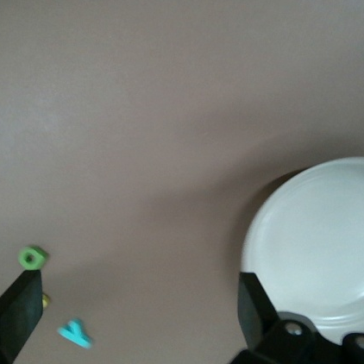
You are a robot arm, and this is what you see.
How far must the end effector move forward until its tips are level with the glossy round beige plate @ x=344, y=243? I need it in centimeters. Digits only.
17.0

Before grasping the glossy round beige plate @ x=344, y=243, does the gripper need to go left? Yes or no?
no

